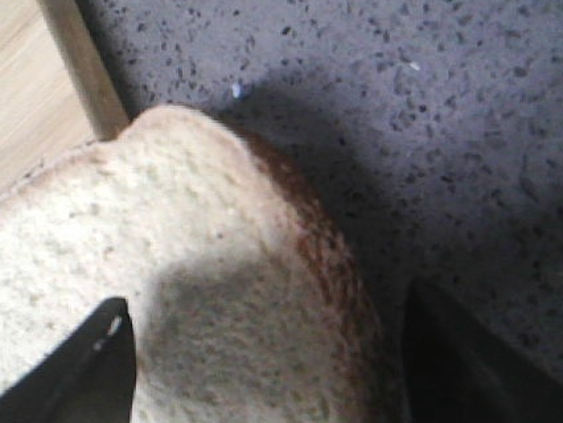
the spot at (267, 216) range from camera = 4.8 inches
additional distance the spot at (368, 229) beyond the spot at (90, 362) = 2.2 inches
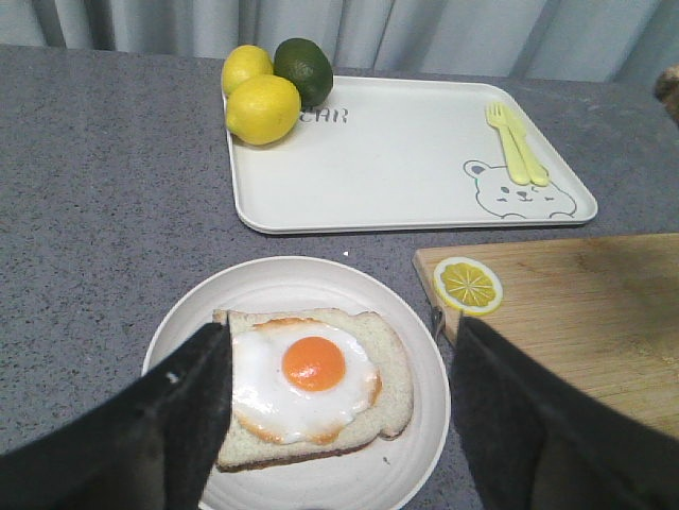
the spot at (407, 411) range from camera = 13.5 inches
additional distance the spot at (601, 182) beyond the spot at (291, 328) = 9.7 inches
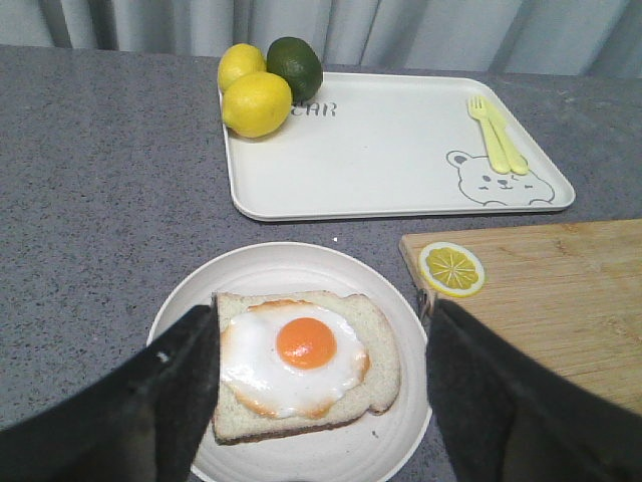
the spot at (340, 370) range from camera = 13.3 inches
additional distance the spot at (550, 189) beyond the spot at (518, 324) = 6.3 inches
